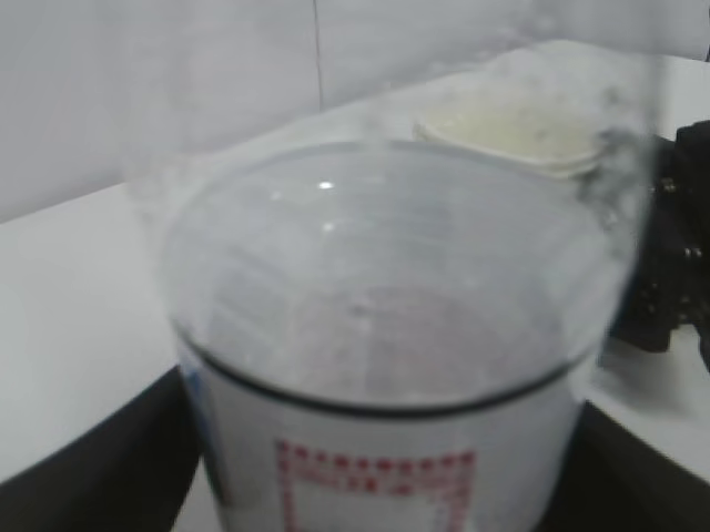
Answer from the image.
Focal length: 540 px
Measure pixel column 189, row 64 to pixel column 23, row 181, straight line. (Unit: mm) 133 mm.
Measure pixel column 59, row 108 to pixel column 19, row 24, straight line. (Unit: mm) 50 mm.
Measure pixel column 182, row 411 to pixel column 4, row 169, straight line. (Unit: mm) 289 mm.
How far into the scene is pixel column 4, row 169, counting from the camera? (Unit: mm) 323 mm.
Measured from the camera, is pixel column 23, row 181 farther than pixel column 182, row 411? Yes.
